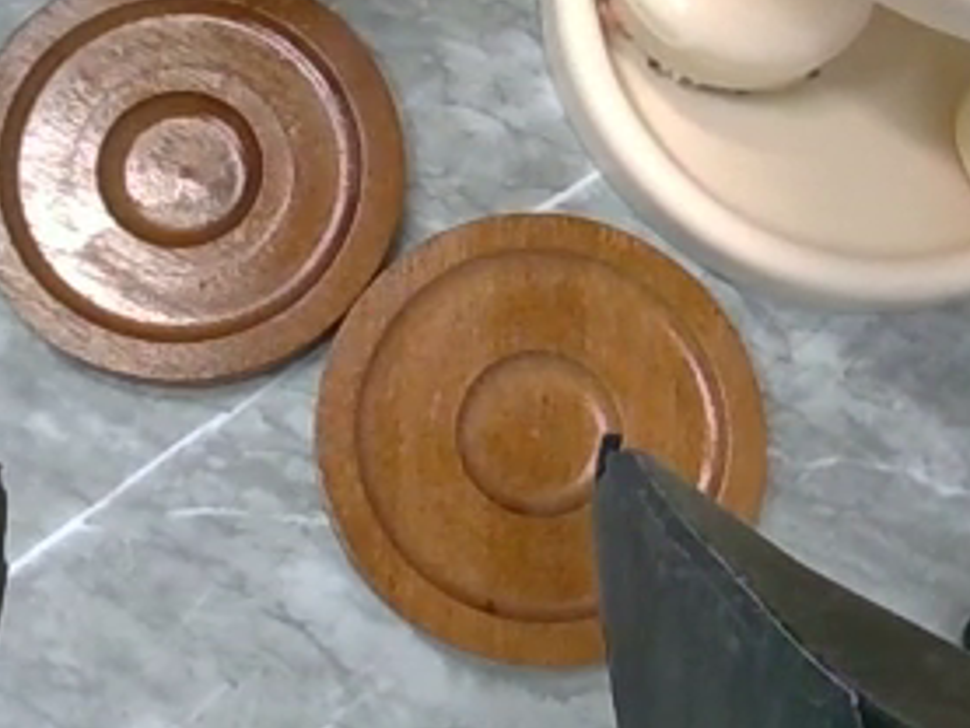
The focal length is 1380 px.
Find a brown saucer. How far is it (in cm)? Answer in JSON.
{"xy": [516, 341], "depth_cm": 33.9}
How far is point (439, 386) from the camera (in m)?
0.335
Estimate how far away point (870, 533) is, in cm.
34.0
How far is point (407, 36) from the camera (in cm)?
36.1
